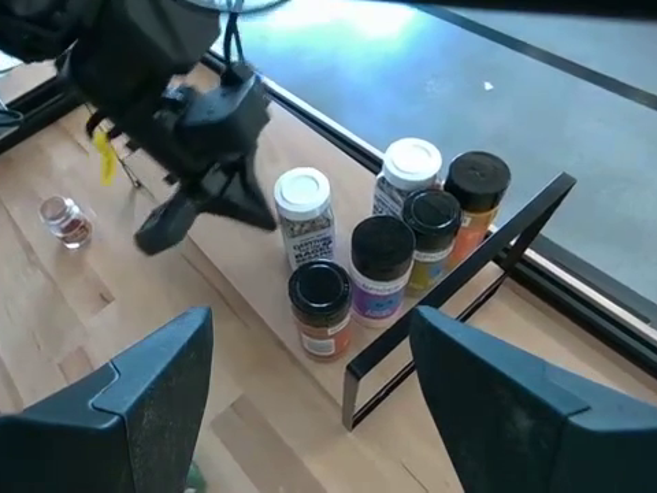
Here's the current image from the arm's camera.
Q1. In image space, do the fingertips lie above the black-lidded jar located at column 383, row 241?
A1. No.

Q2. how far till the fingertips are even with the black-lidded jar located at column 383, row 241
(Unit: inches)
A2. Around 7.9 in forward.

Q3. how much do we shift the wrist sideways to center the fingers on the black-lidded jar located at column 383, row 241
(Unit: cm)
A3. It's 6.7 cm to the right.

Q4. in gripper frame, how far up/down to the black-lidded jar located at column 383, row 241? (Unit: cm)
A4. Move 5.0 cm down.

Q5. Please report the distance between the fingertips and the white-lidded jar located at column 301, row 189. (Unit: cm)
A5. My estimate: 19.5 cm.

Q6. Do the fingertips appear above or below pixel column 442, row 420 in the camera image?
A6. The fingertips appear above pixel column 442, row 420 in the camera image.

